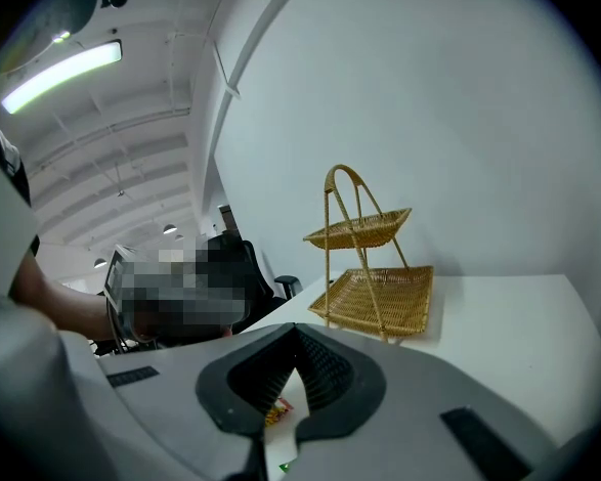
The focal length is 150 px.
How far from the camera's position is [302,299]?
524 millimetres

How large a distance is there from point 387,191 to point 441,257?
10.28 inches

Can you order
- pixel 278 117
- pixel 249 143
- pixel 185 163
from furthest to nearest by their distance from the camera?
pixel 185 163 → pixel 249 143 → pixel 278 117

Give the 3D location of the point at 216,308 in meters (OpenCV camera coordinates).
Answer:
(-0.077, 0.062, 0.125)

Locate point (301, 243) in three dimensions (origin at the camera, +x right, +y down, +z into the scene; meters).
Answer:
(0.006, 0.015, 0.904)

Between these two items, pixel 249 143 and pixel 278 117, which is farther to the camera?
pixel 249 143

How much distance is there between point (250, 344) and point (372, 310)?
0.332 meters

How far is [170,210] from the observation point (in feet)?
13.886

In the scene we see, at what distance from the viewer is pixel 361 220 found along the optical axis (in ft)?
1.257

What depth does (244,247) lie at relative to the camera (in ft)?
4.142

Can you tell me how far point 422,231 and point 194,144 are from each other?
3.209m

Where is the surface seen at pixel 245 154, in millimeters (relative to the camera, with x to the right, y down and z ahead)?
(-415, -658, 1054)

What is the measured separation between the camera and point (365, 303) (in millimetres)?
355

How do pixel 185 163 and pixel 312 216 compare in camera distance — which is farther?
pixel 185 163

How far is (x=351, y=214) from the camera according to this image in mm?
583

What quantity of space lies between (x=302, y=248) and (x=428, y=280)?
690 mm

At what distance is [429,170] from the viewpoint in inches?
13.07

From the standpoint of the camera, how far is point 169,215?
4227 millimetres

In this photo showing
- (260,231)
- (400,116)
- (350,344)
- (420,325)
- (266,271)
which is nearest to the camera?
(350,344)

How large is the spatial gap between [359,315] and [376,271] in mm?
163

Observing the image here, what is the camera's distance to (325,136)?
0.540 meters

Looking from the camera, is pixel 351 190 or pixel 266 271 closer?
pixel 351 190

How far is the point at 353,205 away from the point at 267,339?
1.843 ft
